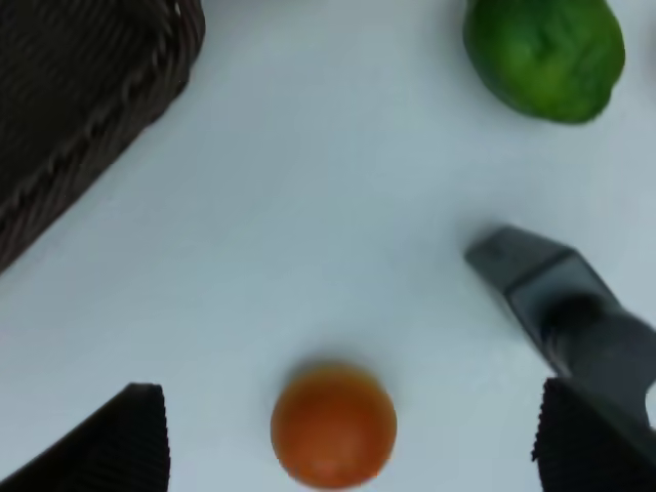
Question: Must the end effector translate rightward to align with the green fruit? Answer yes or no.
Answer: Yes.

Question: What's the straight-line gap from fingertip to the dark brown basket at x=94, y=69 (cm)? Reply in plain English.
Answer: It measures 26.2 cm.

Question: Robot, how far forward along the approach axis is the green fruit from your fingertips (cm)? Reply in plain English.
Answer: Around 17.6 cm forward.

